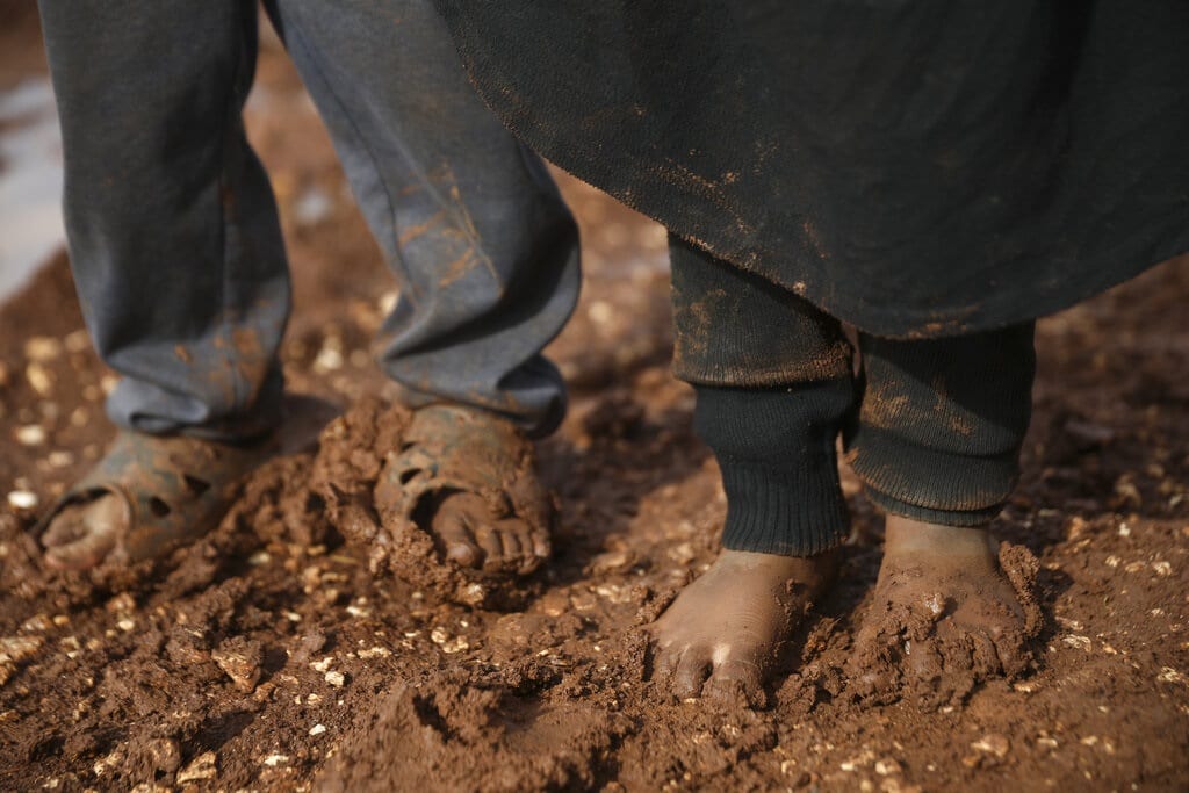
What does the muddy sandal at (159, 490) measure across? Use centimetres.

6.6cm, roughly.

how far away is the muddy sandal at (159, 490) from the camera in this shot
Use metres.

Maybe 0.902m.

